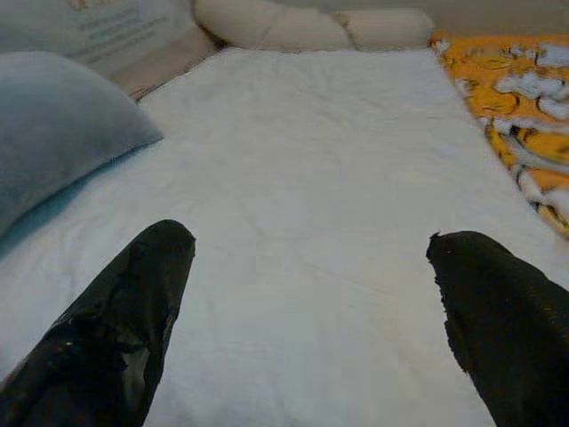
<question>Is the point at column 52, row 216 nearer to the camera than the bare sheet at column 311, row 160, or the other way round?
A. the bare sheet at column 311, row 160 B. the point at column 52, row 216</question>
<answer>B</answer>
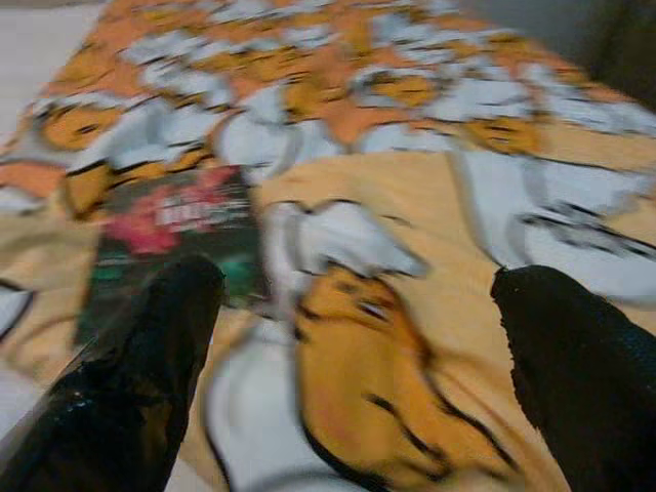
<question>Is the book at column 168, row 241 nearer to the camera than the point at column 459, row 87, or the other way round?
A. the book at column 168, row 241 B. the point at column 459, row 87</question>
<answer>A</answer>
